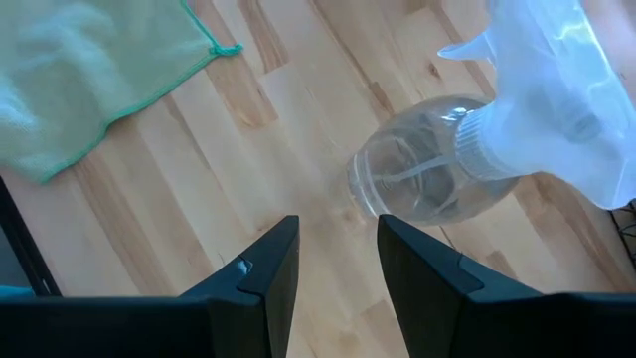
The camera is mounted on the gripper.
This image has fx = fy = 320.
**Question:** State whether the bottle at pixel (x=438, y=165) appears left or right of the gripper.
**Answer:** right

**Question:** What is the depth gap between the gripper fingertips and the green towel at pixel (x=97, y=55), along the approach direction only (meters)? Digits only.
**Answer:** 0.25

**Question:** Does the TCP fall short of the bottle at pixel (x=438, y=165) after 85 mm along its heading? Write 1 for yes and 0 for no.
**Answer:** 0

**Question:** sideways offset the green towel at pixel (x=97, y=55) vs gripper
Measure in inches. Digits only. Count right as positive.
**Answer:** -9

